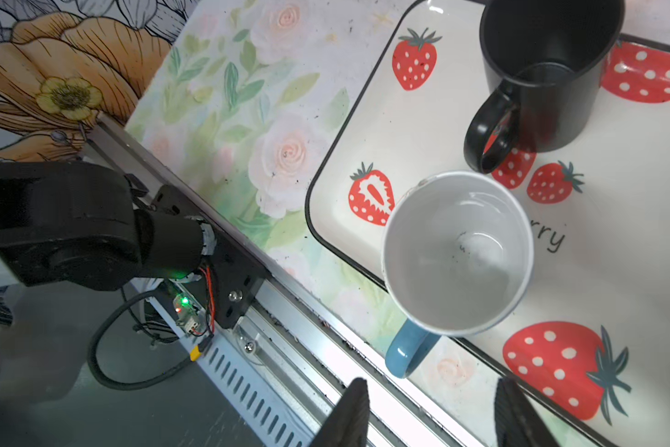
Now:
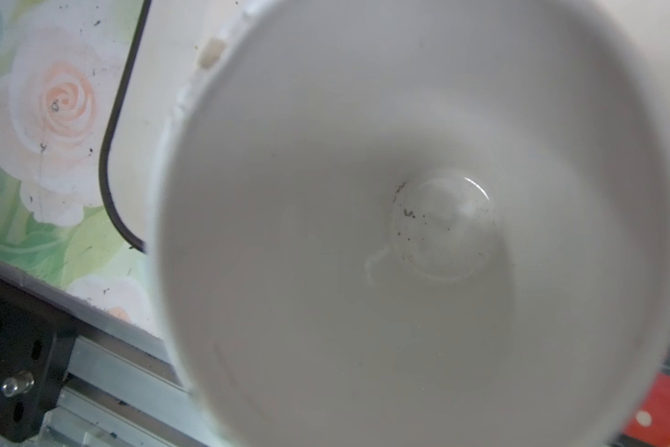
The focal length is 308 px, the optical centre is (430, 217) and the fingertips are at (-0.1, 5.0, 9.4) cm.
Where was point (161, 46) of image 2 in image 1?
[349, 137]
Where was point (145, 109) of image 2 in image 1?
[334, 167]
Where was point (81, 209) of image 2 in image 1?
[284, 210]
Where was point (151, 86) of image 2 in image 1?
[338, 156]
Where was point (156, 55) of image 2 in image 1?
[345, 141]
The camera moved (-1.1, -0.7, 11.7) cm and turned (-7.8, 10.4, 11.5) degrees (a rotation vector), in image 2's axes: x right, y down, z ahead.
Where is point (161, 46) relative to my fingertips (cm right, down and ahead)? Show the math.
Match in image 1: (349, 137)
Lens distortion: small
Without the rotation = (349, 137) rotated by (7.8, -10.4, -11.5) degrees = (259, 109)
Disparity in x = 259 - 161 = 98 px
Pixels from centre = 259 - 430 = -171 px
Depth = (focal length * move right - pixels from centre * move ahead) / disparity = (308 * (-1.1) - (-171) * 11.7) / 98 = (-338.8 - (-2000.7)) / 98 = 1661.9 / 98 = 17.0 cm
Right of the camera: about -14.8 cm
Down from the camera: about -8.9 cm
From the fingertips = (right, down, depth) - fingertips = (-14.8, -8.9, 17.0) - (-0.1, 5.0, 9.4) = (-14.7, -13.9, 7.6) cm
Between the fingers? no
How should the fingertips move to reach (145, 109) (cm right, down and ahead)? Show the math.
Match in image 1: (334, 167)
Lens distortion: small
Without the rotation = (334, 167) rotated by (7.8, -10.4, -11.5) degrees = (251, 146)
Disparity in x = 251 - 145 = 106 px
Pixels from centre = 251 - 430 = -179 px
Depth = (focal length * move right - pixels from centre * move ahead) / disparity = (308 * (-1.1) - (-179) * 11.7) / 106 = (-338.8 - (-2094.3)) / 106 = 1755.5 / 106 = 16.6 cm
Right of the camera: about -15.4 cm
Down from the camera: about -5.5 cm
From the fingertips = (right, down, depth) - fingertips = (-15.4, -5.5, 16.6) - (-0.1, 5.0, 9.4) = (-15.3, -10.5, 7.2) cm
Between the fingers? no
